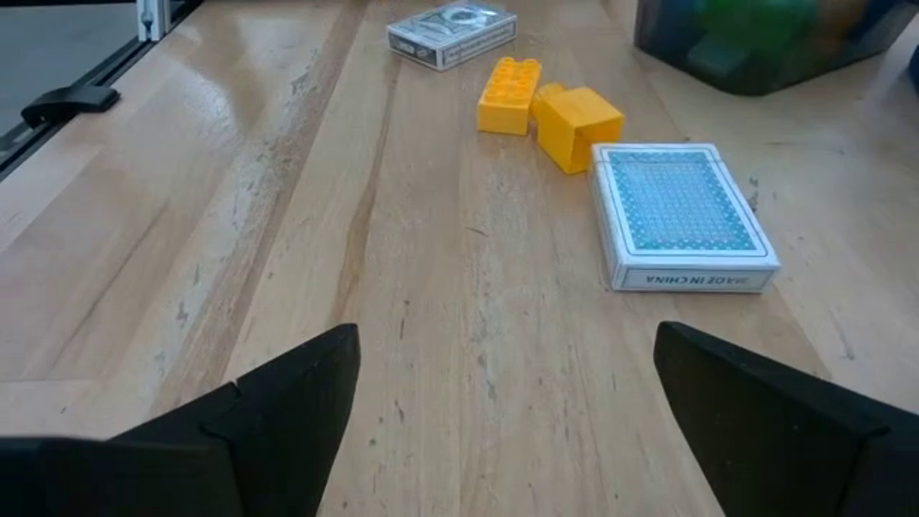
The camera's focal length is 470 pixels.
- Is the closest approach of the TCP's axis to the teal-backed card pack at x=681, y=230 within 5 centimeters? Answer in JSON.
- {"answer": false}
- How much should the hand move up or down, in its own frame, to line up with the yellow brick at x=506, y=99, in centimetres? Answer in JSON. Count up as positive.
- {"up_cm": 4.8}
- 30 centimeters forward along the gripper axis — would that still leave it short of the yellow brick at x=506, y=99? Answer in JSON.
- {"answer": false}
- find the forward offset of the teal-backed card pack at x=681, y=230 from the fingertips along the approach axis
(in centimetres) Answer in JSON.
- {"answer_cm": 10.3}
